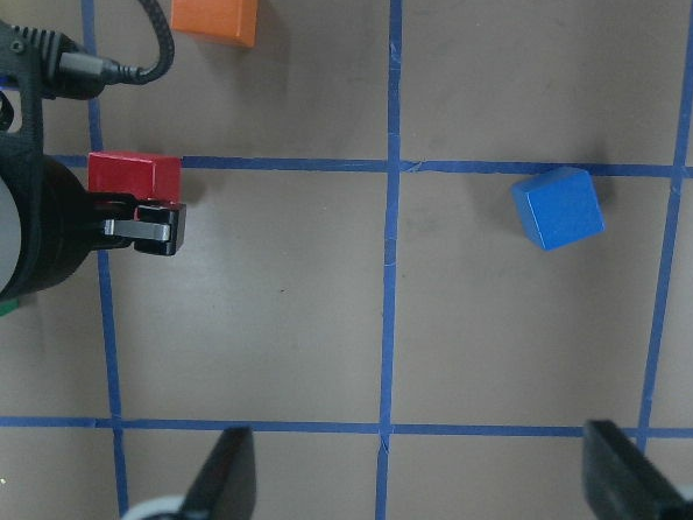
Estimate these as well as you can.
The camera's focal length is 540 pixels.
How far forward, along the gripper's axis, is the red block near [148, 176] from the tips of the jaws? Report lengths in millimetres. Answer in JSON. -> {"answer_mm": 250}
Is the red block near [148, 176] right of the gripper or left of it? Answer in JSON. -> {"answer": "left"}
